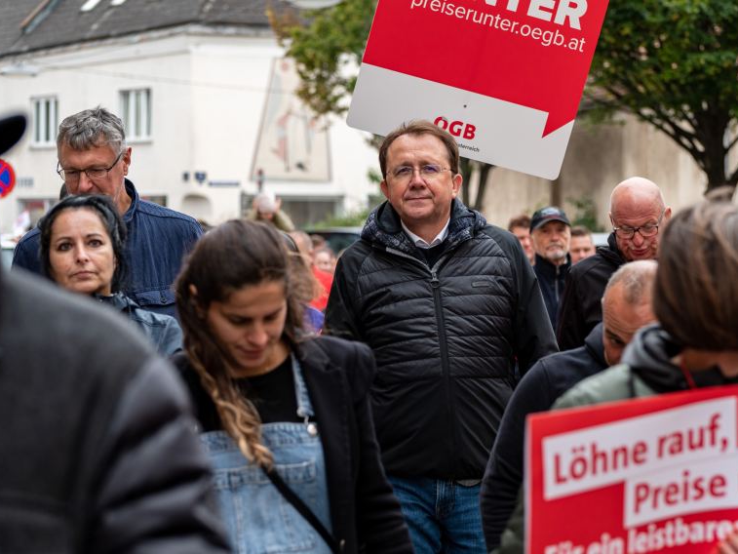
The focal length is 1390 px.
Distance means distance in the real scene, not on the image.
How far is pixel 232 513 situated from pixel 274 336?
456 millimetres

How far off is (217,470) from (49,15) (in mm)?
47761

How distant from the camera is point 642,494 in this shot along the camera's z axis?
2693mm

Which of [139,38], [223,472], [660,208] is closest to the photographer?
[223,472]

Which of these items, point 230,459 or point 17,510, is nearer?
point 17,510

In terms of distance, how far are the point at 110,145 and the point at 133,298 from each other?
75 cm

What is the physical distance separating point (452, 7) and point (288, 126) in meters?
39.5

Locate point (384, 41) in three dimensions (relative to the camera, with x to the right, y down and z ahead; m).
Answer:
(0.07, -1.11, 6.56)

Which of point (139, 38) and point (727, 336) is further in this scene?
point (139, 38)

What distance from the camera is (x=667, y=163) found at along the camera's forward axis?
32.9 m

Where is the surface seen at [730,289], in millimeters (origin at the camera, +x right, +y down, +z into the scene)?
(685, 23, 2625)

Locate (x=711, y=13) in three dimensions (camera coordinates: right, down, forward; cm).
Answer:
(515, -397, 2084)

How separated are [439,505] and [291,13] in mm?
29277

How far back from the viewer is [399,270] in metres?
5.34

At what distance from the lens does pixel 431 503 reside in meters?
5.18

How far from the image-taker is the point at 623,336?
12.9 ft

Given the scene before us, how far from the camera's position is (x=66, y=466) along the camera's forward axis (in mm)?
1962

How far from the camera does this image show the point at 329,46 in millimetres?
29263

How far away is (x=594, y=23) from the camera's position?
6.57m

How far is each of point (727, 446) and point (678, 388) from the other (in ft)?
0.52

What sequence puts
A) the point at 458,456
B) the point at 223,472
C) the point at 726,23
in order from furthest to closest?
the point at 726,23 > the point at 458,456 > the point at 223,472

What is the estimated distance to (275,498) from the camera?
135 inches

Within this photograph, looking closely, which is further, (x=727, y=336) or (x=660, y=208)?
(x=660, y=208)
